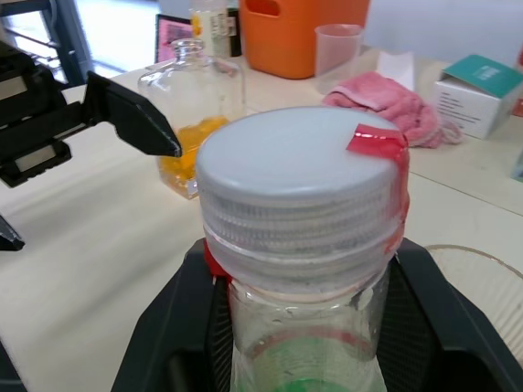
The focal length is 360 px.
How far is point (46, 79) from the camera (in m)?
0.170
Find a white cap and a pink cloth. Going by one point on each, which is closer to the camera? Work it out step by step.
White cap: at (303, 217), depth ≈ 5.3 cm
Pink cloth: at (372, 92), depth ≈ 50.2 cm
Comparison: 5.3 < 50.2
Answer: white cap
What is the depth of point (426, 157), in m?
0.434
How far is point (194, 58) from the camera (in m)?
0.327
